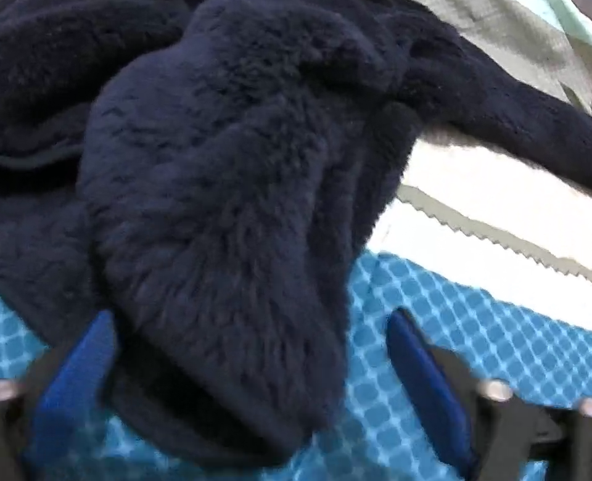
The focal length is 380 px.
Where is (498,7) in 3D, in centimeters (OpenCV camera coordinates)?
(35.6, -37.7, 48.6)

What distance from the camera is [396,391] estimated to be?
151 millimetres

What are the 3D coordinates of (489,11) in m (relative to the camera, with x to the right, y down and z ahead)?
(0.339, -0.369, 0.492)

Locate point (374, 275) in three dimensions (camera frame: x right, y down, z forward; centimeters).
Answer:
(3.9, 1.8, 18.8)

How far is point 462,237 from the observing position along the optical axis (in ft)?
0.719

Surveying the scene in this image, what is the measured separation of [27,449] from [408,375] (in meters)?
0.095

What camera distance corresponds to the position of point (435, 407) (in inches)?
3.23

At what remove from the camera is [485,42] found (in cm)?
51.3

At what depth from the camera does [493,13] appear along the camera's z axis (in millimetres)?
492

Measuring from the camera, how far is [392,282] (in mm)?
188

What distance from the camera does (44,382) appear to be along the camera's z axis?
0.068 metres

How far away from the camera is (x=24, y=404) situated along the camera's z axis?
62mm

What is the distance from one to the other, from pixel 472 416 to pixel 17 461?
0.094m

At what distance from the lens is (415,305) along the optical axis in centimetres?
18.2
